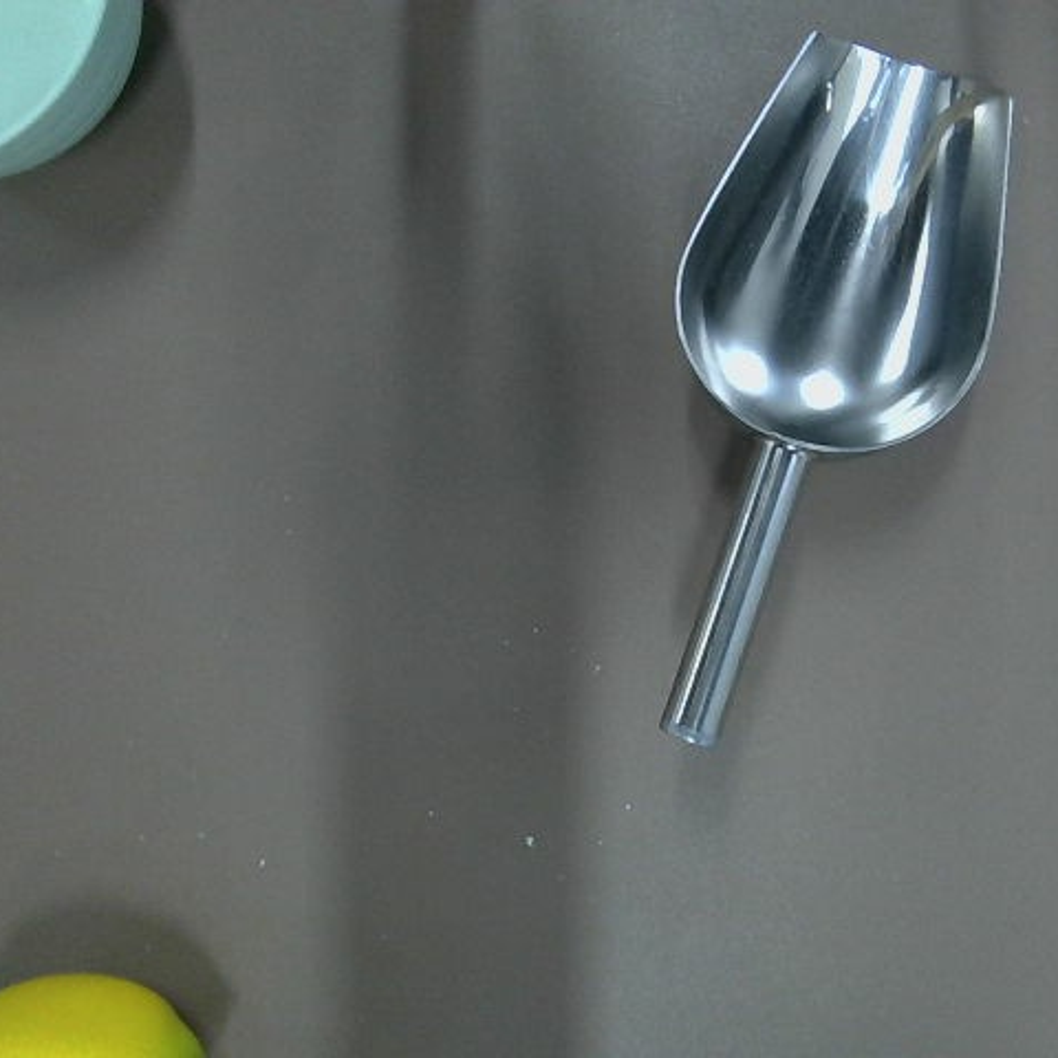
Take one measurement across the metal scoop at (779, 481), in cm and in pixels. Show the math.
Real size: about 23.2 cm
Edges: (699, 742), (908, 62)
Size in pixels = sqrt((908 - 699)^2 + (742 - 62)^2) = 711 px
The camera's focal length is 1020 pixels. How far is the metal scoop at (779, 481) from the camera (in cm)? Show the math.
Distance = focal length * real size / size in pixels = 1020 * 23.2 / 711 = 33.3 cm
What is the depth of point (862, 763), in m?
0.355
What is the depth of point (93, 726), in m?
0.371
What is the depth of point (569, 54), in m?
0.359
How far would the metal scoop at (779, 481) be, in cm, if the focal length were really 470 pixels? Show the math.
Distance = focal length * real size / size in pixels = 470 * 23.2 / 711 = 15.3 cm
